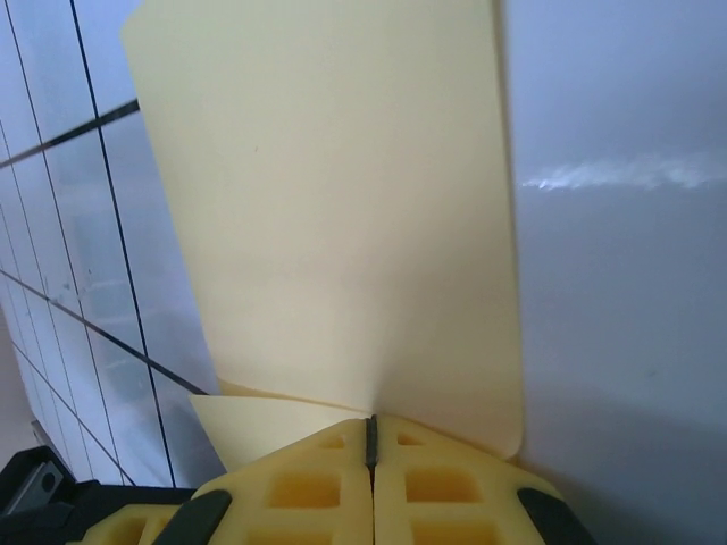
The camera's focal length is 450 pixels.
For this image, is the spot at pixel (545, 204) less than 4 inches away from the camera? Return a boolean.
True
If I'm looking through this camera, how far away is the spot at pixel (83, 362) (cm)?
That's 29.5 centimeters.
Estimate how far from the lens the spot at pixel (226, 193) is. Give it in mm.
Roughly 118 millimeters from the viewpoint.
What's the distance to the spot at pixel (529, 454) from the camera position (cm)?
It's about 7.1 centimeters away.
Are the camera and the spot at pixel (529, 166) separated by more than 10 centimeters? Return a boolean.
False
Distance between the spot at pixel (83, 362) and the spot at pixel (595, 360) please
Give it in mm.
I get 322 millimeters.
